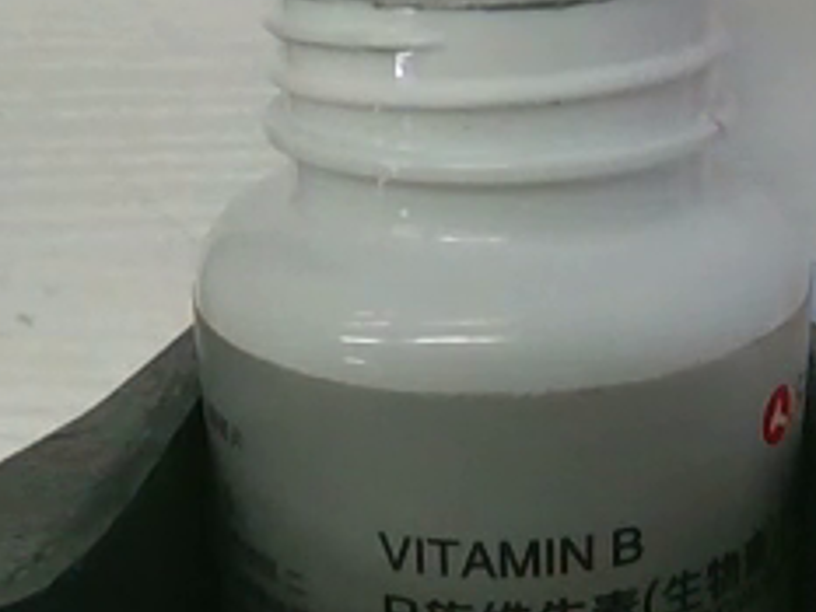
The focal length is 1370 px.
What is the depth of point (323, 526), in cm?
9.7
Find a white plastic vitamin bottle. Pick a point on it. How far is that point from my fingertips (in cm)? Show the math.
Where the fingertips would meet: at (515, 327), depth ≈ 14.9 cm
White plastic vitamin bottle: at (506, 316), depth ≈ 9.2 cm
Forward = object depth - fingertip depth = 9.2 - 14.9 = -5.7 cm
Right of the fingertips ≈ 0.0 cm
Down from the fingertips ≈ -0.7 cm
Total distance = √(forward² + right² + down²) = √((-5.7)² + 0.0² + (-0.7)²) = 5.7 cm
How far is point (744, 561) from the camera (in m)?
0.103
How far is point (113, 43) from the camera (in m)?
0.294
